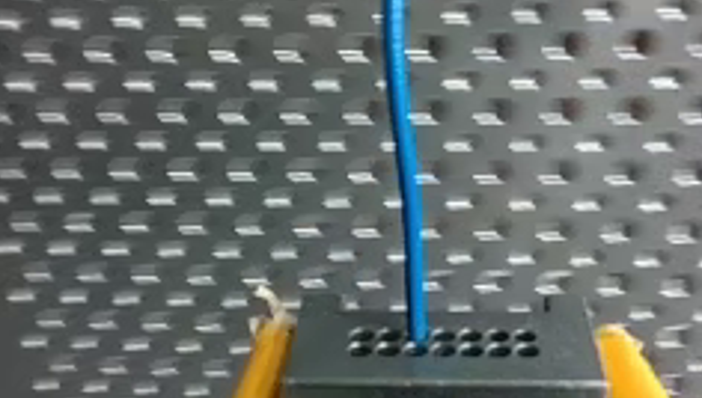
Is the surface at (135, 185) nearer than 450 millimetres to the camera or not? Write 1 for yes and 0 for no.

1

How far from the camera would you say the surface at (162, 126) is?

The surface at (162, 126) is at a depth of 293 millimetres.

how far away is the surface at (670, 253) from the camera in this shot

The range from the camera to the surface at (670, 253) is 275 millimetres.

